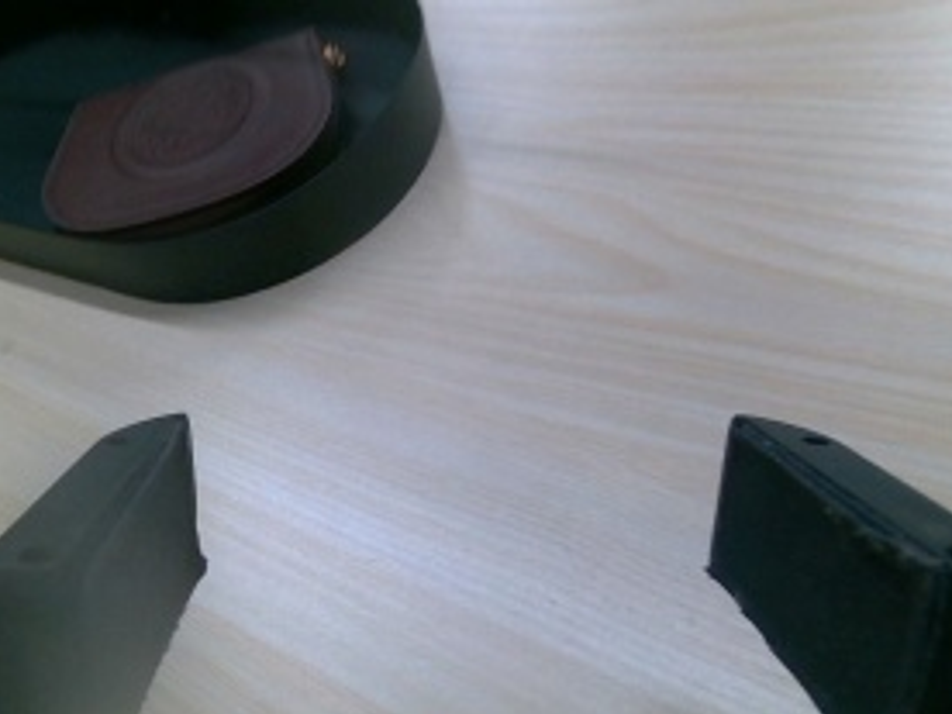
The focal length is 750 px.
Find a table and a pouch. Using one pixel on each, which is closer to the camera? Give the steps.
Table: at (622, 274), depth ≈ 21.2 cm
Pouch: at (184, 146), depth ≈ 25.3 cm
Depths: 21.2 < 25.3
Answer: table
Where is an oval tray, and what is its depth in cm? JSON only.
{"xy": [229, 260], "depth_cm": 23.4}
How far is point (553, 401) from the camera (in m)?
0.198
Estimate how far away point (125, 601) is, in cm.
7.6
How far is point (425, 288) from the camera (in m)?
0.230
